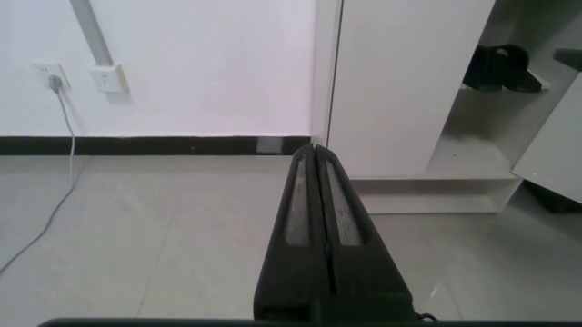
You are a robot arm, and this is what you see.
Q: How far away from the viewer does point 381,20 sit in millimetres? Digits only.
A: 441
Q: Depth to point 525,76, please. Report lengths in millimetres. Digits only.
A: 573
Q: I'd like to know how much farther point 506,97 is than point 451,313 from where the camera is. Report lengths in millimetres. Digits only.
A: 119
